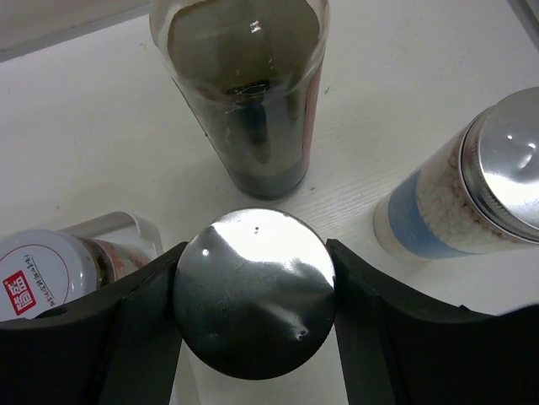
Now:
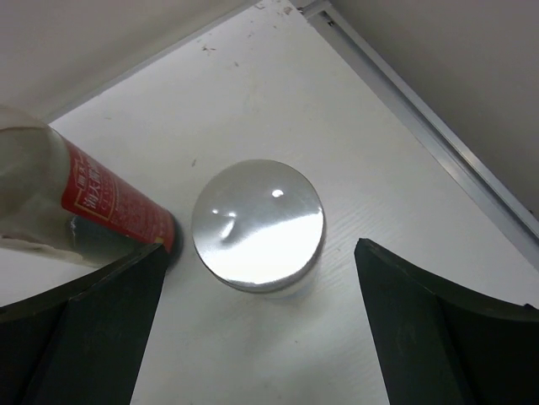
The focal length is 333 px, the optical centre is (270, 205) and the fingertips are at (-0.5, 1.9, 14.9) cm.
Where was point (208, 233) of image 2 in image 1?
[499, 158]
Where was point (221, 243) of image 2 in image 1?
[515, 173]
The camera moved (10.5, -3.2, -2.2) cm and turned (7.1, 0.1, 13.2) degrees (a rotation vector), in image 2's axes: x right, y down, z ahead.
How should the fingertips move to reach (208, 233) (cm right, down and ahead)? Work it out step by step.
In image 1: (499, 158)
Lens distortion: small
Without the rotation = (499, 158) rotated by (-7.1, -0.1, -13.2) degrees = (482, 149)
Parallax in x = 482 - 208 = 274 px
Pixels from centre = 482 - 270 = 212 px
Depth = (focal length × move right - pixels from centre × move ahead) / parallax = (333 × 10.5 - 212 × (-2.2)) / 274 = (3496.5 - (-466.4)) / 274 = 3962.9 / 274 = 14.5 cm
Right of the camera = (x - centre x) × depth / focal length = (208 - 270) × 14.5 / 333 = -2.7 cm
Down from the camera = (y - centre y) × depth / focal length = (233 - 205) × 14.5 / 333 = 1.2 cm
From the fingertips = (right, down, depth) - fingertips = (-2.7, 1.2, 14.5) - (-0.5, 1.9, 14.9) = (-2.2, -0.7, -0.4) cm
If I closed now, would that point be between the fingertips? maybe
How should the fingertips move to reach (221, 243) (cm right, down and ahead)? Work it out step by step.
In image 1: (515, 173)
Lens distortion: small
Without the rotation = (515, 173) rotated by (-7.1, -0.1, -13.2) degrees = (502, 160)
Parallax in x = 502 - 221 = 281 px
Pixels from centre = 502 - 270 = 232 px
Depth = (focal length × move right - pixels from centre × move ahead) / parallax = (333 × 10.5 - 232 × (-2.2)) / 281 = (3496.5 - (-510.4)) / 281 = 4006.9 / 281 = 14.3 cm
Right of the camera = (x - centre x) × depth / focal length = (221 - 270) × 14.3 / 333 = -2.1 cm
Down from the camera = (y - centre y) × depth / focal length = (243 - 205) × 14.3 / 333 = 1.6 cm
From the fingertips = (right, down, depth) - fingertips = (-2.1, 1.6, 14.3) - (-0.5, 1.9, 14.9) = (-1.6, -0.3, -0.6) cm
If I closed now, would that point be between the fingertips? yes
